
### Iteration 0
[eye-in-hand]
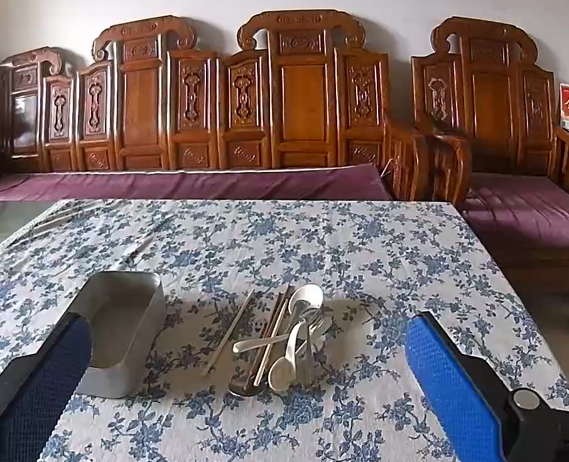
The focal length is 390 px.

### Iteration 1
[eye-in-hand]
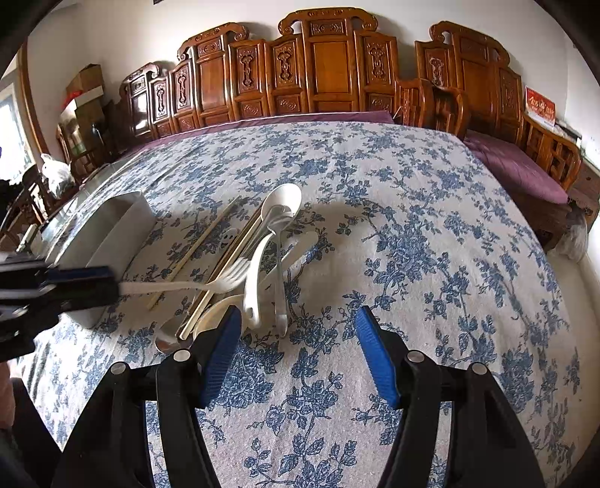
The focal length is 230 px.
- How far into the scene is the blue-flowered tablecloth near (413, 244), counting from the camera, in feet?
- 0.7 ft
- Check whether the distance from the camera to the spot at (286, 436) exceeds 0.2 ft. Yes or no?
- yes
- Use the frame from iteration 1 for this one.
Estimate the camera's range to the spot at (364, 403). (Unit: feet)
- 0.4 ft
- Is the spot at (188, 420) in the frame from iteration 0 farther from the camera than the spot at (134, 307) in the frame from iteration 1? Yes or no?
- yes
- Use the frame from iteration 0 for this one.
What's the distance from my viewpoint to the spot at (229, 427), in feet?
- 1.2 ft
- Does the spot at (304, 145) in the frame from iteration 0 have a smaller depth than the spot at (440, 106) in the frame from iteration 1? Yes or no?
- no
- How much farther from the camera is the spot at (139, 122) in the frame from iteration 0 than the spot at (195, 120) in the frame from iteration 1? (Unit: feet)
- 1.2 ft
